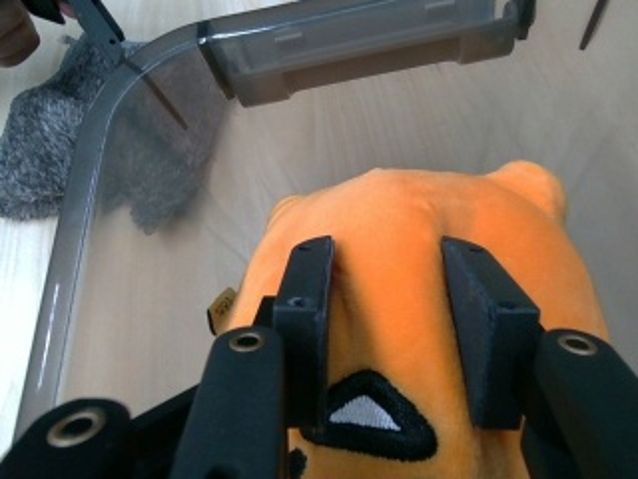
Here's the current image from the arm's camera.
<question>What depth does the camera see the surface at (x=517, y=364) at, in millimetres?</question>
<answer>73</answer>
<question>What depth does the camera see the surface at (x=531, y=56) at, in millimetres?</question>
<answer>254</answer>
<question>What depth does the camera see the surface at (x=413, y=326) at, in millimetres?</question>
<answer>89</answer>
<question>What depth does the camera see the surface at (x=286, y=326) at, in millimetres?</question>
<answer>74</answer>
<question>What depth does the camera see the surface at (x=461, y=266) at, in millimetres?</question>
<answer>89</answer>
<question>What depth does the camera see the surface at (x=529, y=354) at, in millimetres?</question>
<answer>72</answer>
